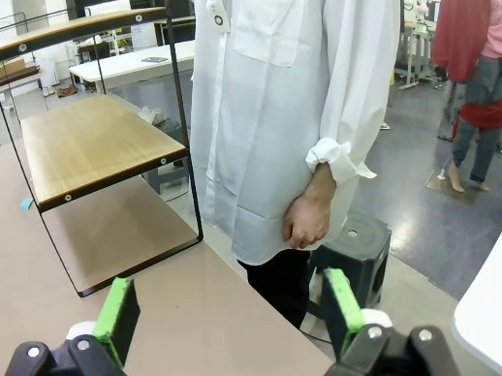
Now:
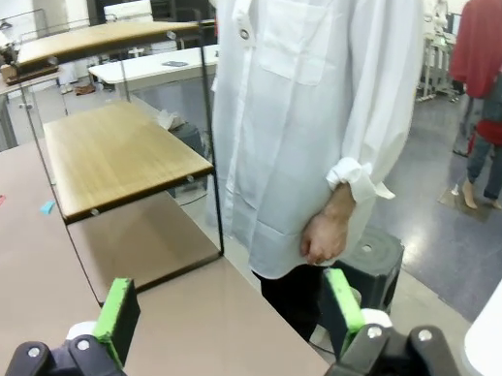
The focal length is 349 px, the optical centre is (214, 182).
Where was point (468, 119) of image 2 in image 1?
[452, 104]
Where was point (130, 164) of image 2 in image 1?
[105, 151]
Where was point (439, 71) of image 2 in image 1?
[421, 58]
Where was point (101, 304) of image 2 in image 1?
[81, 295]
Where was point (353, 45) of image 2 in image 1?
[326, 24]
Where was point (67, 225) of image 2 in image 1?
[41, 213]
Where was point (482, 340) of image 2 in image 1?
[474, 316]
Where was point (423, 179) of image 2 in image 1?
[408, 166]
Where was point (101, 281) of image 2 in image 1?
[81, 271]
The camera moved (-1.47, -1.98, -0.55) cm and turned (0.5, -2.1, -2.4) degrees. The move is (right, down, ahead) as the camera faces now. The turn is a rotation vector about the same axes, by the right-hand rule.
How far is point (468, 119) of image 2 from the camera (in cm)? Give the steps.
In image 1: (452, 104)
Lens distortion: too large to triangulate
Depth by eye ≈ 235.2 cm
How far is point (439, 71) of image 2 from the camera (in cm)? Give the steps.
In image 1: (421, 58)
Lens distortion: too large to triangulate
Depth by eye ≈ 380.1 cm
